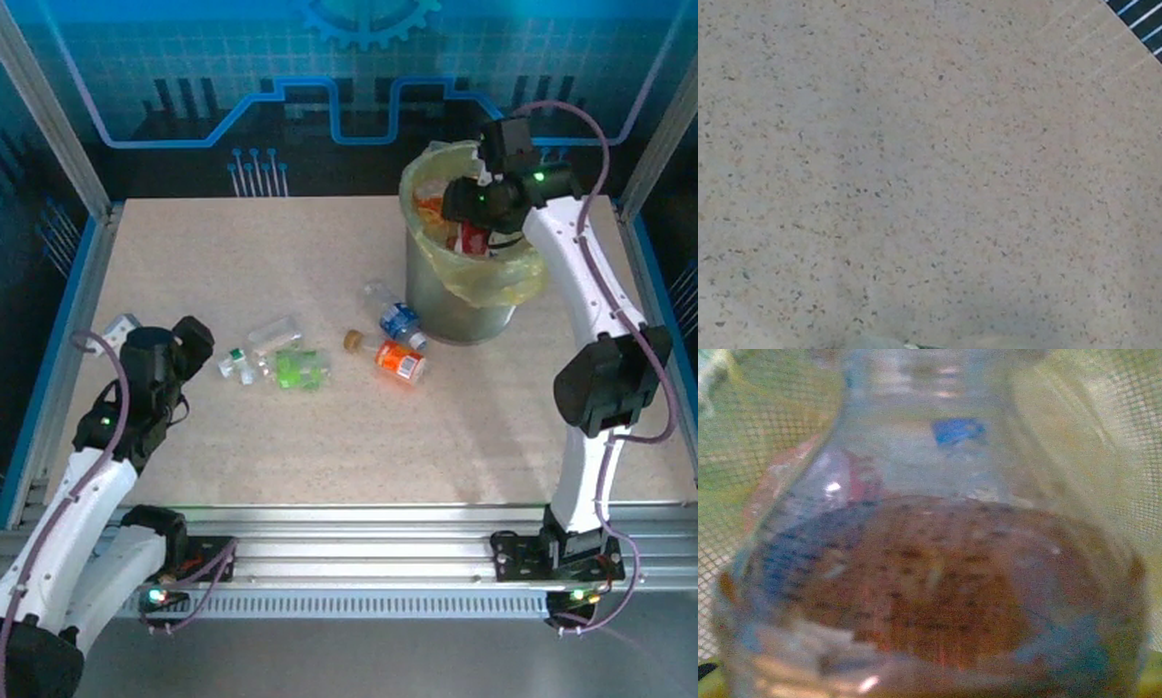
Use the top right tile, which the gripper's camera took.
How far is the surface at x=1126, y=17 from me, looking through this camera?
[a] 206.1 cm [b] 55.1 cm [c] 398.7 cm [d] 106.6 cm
b
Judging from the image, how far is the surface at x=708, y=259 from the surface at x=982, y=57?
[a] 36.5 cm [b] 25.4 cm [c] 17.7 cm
b
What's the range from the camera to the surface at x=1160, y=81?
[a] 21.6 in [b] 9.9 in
a
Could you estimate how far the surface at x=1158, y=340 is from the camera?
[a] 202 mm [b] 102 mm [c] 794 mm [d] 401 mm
d
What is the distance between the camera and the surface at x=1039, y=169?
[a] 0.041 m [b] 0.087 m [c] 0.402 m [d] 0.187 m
c
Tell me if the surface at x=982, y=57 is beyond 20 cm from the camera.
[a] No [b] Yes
b
